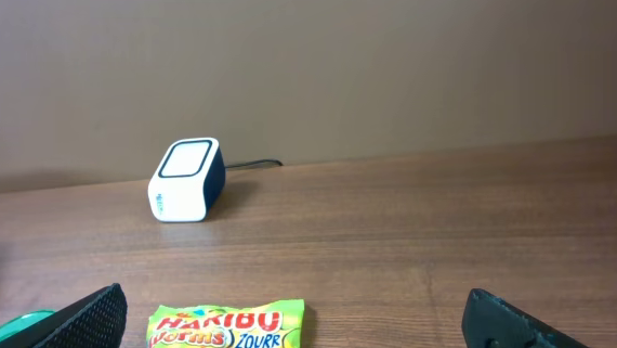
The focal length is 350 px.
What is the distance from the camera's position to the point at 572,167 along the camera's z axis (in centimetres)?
50.8

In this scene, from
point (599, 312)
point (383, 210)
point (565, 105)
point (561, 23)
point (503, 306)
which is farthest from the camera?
point (565, 105)

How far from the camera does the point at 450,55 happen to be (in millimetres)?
540

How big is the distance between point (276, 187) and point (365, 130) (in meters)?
0.180

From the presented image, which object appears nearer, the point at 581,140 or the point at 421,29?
the point at 421,29

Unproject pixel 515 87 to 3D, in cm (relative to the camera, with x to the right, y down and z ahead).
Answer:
(32.1, -13.4, 55.5)

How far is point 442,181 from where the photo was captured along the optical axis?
1.711 ft

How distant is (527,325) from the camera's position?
7.3cm

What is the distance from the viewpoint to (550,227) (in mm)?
398

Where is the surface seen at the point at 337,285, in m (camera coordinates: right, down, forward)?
(0.029, 0.113, 0.358)

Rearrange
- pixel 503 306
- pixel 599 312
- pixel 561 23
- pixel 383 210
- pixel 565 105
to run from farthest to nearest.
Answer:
pixel 565 105, pixel 561 23, pixel 383 210, pixel 599 312, pixel 503 306

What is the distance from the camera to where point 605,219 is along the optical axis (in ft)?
1.305

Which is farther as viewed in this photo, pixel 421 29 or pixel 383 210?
pixel 421 29

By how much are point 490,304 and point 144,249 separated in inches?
18.26

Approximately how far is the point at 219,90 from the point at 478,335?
571 mm

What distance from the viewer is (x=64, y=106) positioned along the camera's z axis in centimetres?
62.7

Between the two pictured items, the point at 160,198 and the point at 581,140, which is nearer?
the point at 160,198

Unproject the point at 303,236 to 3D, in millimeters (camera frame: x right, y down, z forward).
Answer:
(-7, 79, 441)

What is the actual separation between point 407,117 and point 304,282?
0.346 metres

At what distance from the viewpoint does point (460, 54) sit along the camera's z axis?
21.20 inches

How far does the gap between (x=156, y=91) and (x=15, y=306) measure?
0.373 m

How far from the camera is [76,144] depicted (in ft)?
2.175

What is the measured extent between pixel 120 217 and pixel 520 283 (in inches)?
21.54
